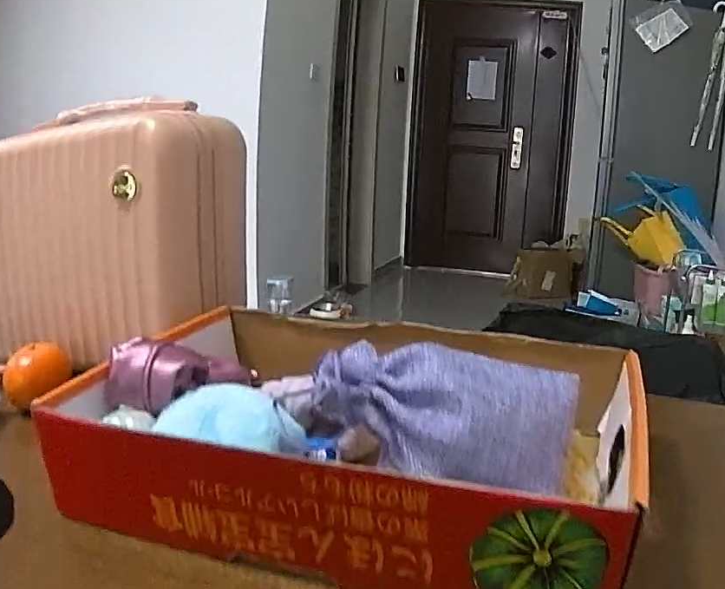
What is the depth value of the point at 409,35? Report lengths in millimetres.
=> About 4542mm
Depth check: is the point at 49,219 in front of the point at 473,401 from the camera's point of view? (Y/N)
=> N
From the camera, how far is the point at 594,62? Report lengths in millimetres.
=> About 4232mm
